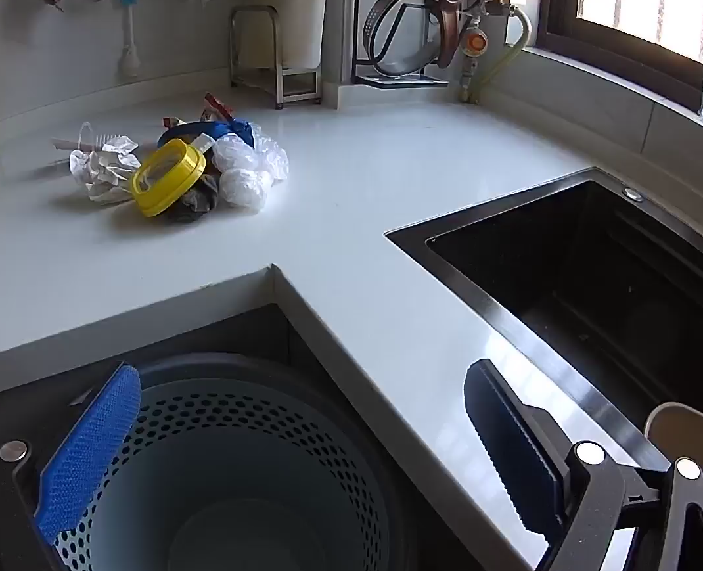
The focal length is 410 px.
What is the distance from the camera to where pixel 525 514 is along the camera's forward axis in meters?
0.076

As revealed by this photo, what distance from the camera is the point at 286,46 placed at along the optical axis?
0.514m

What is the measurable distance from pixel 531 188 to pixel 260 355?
353 millimetres

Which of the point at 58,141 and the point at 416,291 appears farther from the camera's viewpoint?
the point at 58,141

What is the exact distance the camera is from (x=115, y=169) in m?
0.312

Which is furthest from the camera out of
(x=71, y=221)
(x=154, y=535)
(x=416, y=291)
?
(x=154, y=535)

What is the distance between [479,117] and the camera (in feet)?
2.135

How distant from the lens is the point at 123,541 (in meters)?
0.288

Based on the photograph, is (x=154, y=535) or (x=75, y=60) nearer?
(x=154, y=535)

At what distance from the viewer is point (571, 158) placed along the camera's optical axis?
1.787 ft

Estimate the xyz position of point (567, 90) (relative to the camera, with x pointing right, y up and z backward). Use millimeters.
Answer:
(385, 325, -568)

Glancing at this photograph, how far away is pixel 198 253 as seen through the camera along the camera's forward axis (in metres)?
0.287

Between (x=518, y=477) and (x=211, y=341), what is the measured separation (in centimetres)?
26.1

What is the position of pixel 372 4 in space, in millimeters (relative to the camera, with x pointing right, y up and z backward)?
(47, 436, -521)

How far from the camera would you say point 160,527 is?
0.352m

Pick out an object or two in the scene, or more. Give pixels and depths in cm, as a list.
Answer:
- yellow lid (168, 177): 28.3 cm
- dark sink (628, 286): 48.6 cm

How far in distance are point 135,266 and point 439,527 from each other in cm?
27.6

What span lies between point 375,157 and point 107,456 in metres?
0.428
